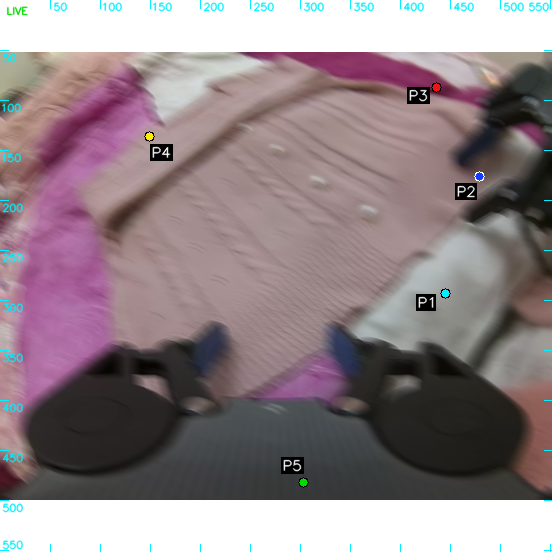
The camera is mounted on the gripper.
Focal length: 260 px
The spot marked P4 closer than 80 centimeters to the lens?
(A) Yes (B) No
(A) Yes
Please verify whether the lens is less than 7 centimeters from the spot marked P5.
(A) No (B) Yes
(B) Yes
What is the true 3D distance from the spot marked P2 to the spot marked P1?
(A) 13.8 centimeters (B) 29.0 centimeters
(A) 13.8 centimeters
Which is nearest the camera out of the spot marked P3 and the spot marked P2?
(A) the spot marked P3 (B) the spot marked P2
(B) the spot marked P2
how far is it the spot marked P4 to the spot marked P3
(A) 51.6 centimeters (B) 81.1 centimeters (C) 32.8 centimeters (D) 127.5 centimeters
(A) 51.6 centimeters
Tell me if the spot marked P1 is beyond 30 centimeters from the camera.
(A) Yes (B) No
(B) No
